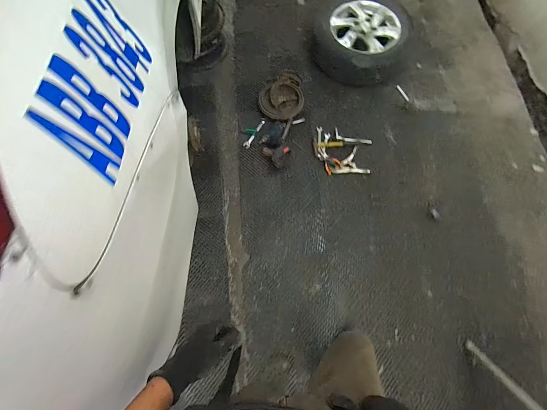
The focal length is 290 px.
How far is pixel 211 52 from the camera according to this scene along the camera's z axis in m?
1.56

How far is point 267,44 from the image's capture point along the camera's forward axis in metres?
2.01

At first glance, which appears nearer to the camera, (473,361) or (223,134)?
(473,361)

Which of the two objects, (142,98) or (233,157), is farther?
(233,157)

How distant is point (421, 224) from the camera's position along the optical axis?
1399 mm

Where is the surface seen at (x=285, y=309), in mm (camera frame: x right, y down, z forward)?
(54, 472, 1293)

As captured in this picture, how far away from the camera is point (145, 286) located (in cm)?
53.8

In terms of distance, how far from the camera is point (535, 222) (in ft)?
4.48

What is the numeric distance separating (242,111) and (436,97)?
108.3 cm

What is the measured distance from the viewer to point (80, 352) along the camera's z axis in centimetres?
38.9

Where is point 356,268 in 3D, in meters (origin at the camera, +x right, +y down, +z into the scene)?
(0.391, 0.301, 1.355)

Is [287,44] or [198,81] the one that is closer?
[198,81]

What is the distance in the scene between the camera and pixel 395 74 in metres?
1.62

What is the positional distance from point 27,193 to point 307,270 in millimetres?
1162

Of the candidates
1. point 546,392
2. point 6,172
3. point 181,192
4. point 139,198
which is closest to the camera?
point 6,172

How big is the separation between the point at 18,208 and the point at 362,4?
6.162 feet

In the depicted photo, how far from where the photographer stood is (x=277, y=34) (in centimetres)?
197.0

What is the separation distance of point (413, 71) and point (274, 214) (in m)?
1.18

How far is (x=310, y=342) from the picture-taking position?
4.045 ft

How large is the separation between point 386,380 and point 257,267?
711 mm

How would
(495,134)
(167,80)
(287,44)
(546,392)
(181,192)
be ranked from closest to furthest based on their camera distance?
(167,80) → (181,192) → (546,392) → (495,134) → (287,44)

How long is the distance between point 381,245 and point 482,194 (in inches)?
22.95

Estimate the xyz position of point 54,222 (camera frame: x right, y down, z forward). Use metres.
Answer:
(-0.260, 0.021, 0.341)
